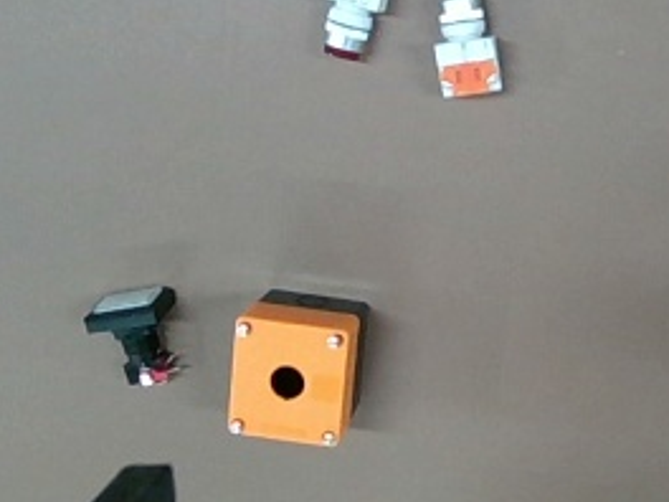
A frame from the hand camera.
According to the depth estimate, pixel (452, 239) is 0.656m from the camera.
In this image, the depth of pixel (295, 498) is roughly 0.727m.
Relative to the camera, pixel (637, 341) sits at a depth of 0.642m.
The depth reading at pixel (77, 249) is 0.720m.
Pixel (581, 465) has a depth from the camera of 0.672m.
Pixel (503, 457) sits 0.684m from the camera.
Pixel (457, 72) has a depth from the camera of 0.602m.
